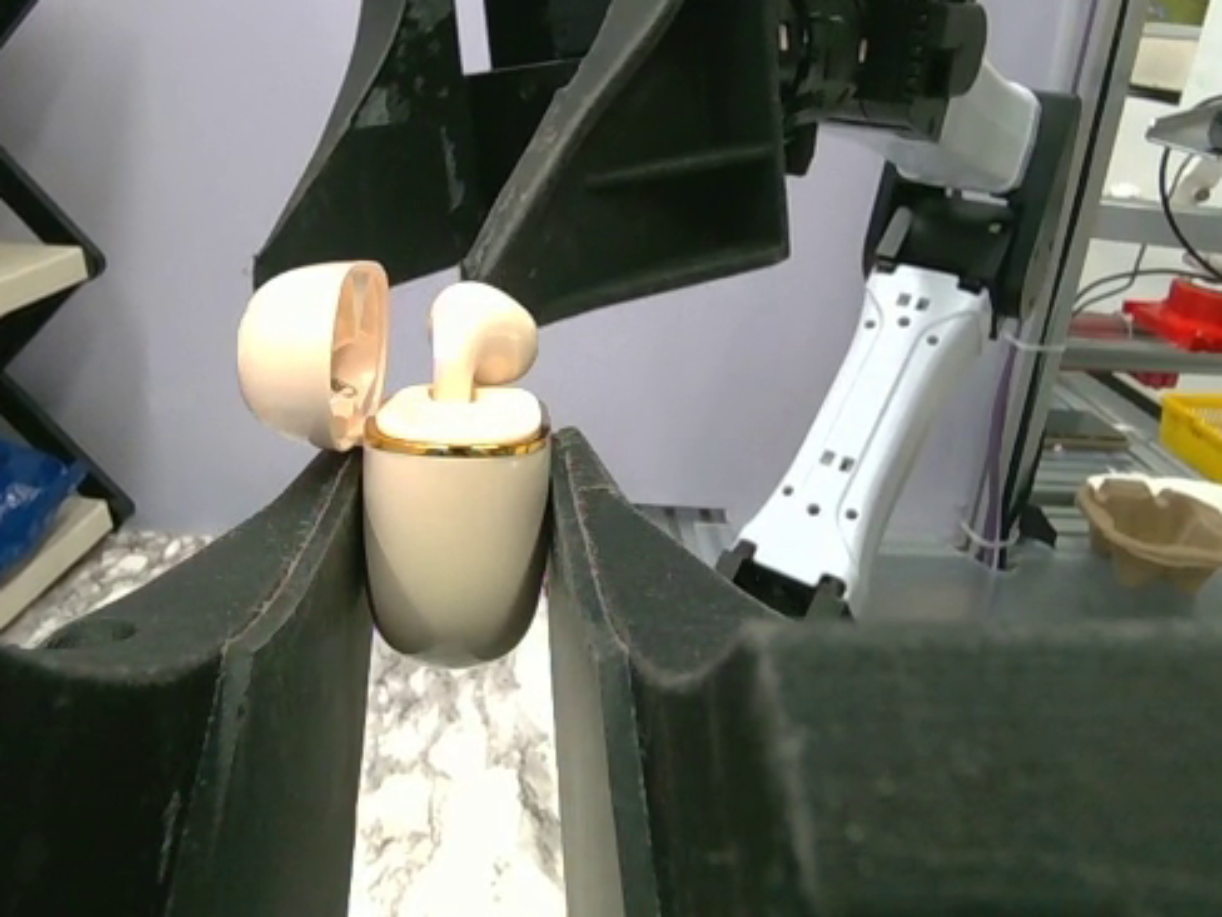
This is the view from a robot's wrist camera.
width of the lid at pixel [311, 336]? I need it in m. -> That'd be about 0.020 metres.
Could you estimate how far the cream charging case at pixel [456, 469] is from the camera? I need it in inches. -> That's 4.8 inches.
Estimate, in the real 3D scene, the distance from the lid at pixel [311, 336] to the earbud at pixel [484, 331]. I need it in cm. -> About 2.4 centimetres, straight-line.
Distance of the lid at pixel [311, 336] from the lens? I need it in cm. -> Its depth is about 12.8 centimetres.
